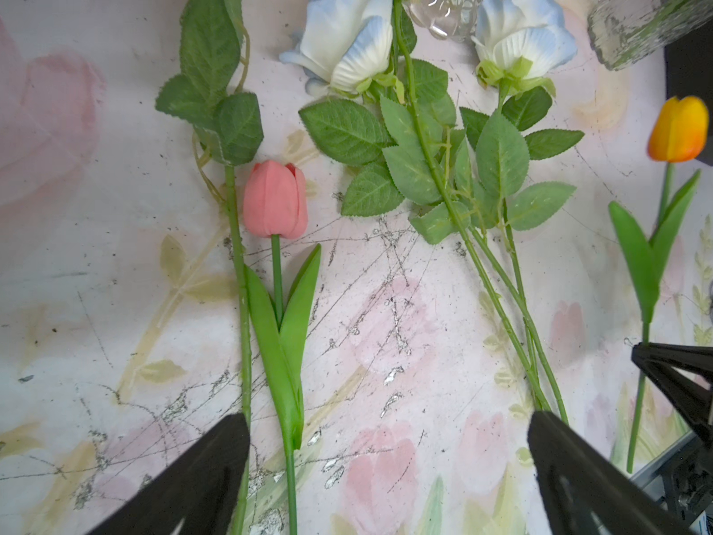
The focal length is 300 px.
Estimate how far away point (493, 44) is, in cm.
24.6
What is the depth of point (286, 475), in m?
0.19
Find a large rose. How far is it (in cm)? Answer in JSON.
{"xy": [345, 45], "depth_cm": 17.6}
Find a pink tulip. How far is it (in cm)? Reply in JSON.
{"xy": [276, 203], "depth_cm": 16.8}
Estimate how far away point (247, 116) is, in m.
0.18
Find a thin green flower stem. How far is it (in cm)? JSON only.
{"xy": [235, 227], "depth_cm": 17.8}
